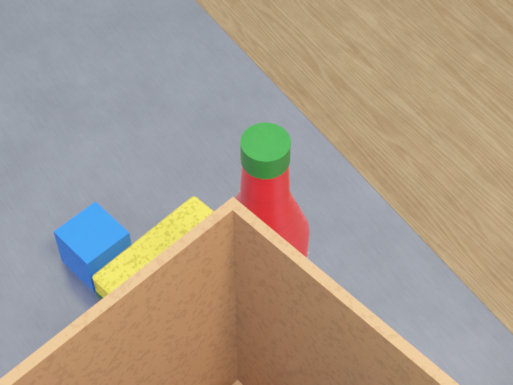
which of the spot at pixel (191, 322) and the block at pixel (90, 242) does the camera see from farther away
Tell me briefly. The block at pixel (90, 242), I'd say.
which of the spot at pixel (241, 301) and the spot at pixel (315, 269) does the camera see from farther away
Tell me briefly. The spot at pixel (241, 301), I'd say.
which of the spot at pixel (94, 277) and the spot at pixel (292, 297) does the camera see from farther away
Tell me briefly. The spot at pixel (94, 277), I'd say.
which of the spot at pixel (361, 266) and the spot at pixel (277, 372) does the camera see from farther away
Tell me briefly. The spot at pixel (361, 266), I'd say.
